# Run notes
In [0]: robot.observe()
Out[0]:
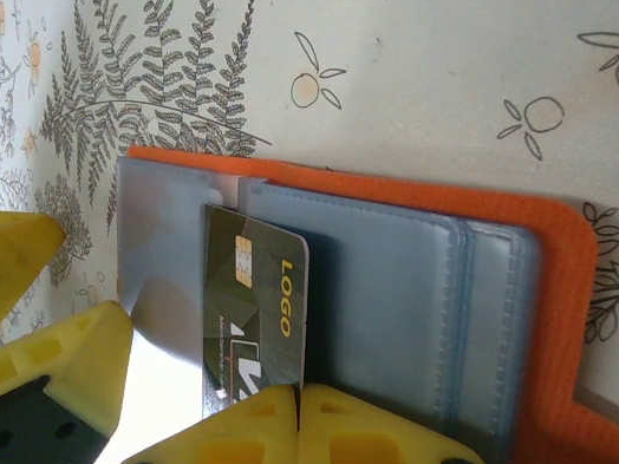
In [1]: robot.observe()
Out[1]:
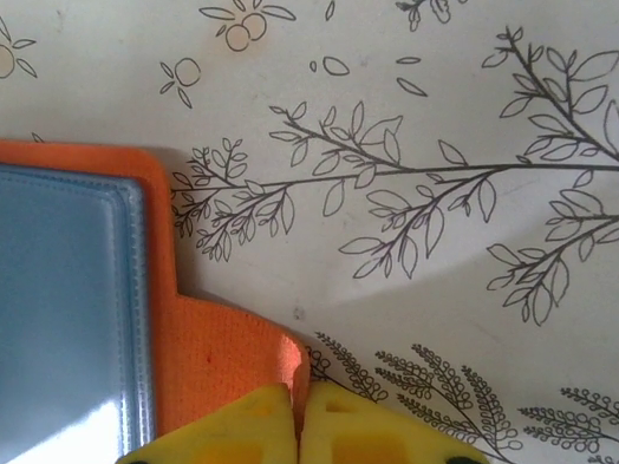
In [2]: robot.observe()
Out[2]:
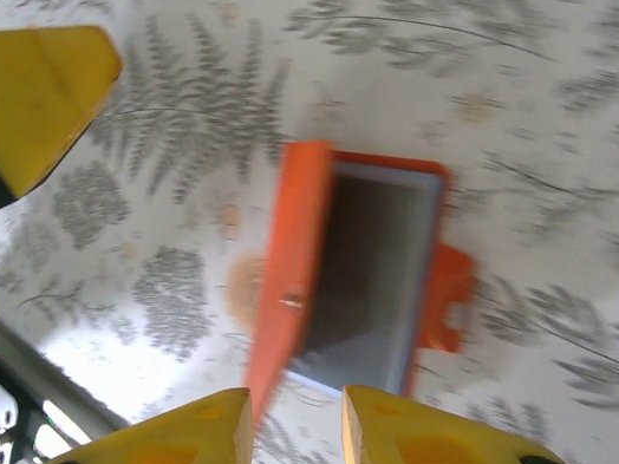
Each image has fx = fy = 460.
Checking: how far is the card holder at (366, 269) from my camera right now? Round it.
about 18 cm
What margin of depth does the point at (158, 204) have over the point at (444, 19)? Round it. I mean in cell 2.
about 8 cm
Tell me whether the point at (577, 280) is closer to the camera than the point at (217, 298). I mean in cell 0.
yes
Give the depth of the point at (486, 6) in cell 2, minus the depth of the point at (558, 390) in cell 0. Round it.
10 cm
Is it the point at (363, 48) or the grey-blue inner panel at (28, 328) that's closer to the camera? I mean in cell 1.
the point at (363, 48)
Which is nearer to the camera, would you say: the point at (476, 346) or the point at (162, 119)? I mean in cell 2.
the point at (476, 346)
